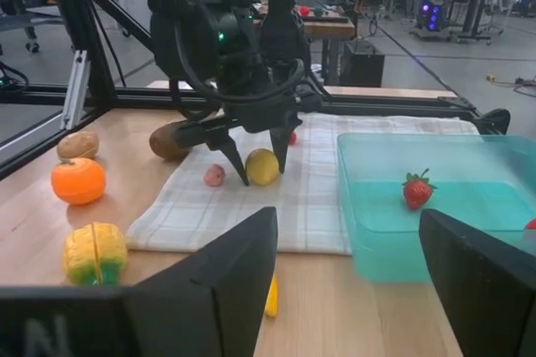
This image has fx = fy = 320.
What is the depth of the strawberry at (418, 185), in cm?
38.2
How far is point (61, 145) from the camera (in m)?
0.438
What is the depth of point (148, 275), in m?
0.298
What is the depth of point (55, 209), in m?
0.370
